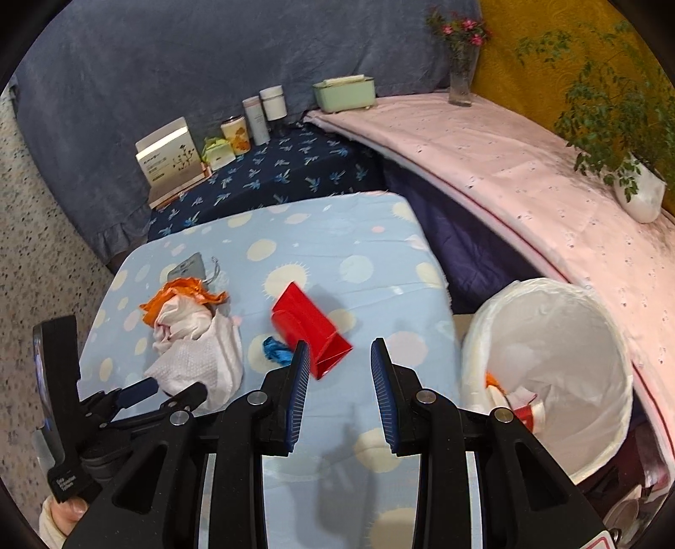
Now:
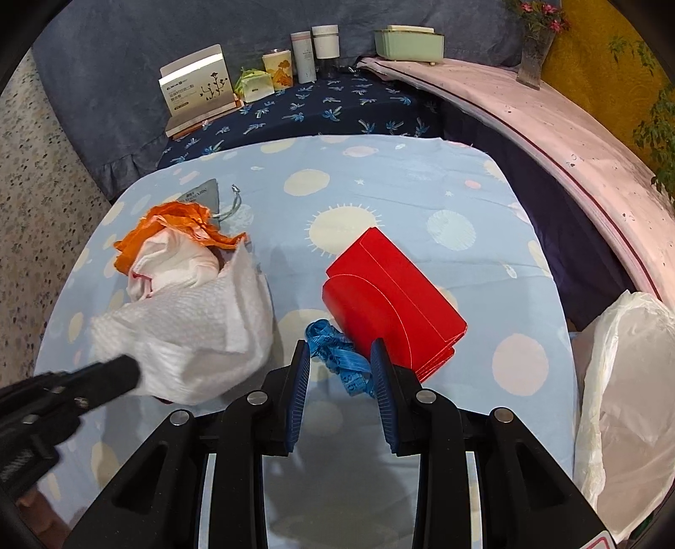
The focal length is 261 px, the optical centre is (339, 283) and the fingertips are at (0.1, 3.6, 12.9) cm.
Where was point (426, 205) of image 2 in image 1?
[340, 254]
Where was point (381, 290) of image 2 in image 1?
[299, 320]
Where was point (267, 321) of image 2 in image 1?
[239, 357]
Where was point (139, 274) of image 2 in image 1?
[161, 324]
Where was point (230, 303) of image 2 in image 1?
[218, 343]
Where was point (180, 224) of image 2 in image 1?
[186, 292]
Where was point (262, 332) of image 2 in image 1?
[237, 365]
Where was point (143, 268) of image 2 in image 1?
[163, 320]
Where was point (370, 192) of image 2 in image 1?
[302, 252]
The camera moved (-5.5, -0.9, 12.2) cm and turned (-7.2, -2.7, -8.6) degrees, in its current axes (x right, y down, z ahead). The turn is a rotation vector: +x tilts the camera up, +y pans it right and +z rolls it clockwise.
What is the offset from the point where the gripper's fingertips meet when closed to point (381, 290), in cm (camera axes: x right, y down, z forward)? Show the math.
In image 1: (299, 320)
Lens distortion: small
With the camera's turn undone = (299, 320) rotated by (7.2, 2.7, 8.6) degrees = (309, 282)
Disparity in x = 309 − 381 = -72 px
Pixels from centre = 309 − 339 = -30 px
Depth = (focal length × move right − pixels from centre × move ahead) ÷ disparity = (261 × (-5.5) − (-30) × 12.2) ÷ (-72) = (-1435.5 − (-366)) ÷ (-72) = -1069.5 ÷ (-72) = 14.9 cm
Right of the camera = (x − centre x) × depth ÷ focal length = (381 − 339) × 14.9 ÷ 261 = 2.4 cm
Down from the camera = (y − centre y) × depth ÷ focal length = (290 − 283) × 14.9 ÷ 261 = 0.4 cm
From the fingertips = (right, down, depth) − fingertips = (2.4, 0.4, 14.9) − (0.1, 3.6, 12.9) = (2.3, -3.2, 2.0) cm
Between the fingers? no
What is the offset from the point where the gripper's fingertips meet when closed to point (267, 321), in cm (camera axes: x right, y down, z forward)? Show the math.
In image 1: (239, 357)
Lens distortion: too large to triangulate
Depth by eye ≈ 15.6 cm
Right of the camera ≈ -4.5 cm
Down from the camera ≈ 2.3 cm
From the fingertips = (right, down, depth) − fingertips = (-4.5, 2.3, 15.6) − (0.1, 3.6, 12.9) = (-4.6, -1.3, 2.7) cm
Between the fingers? no
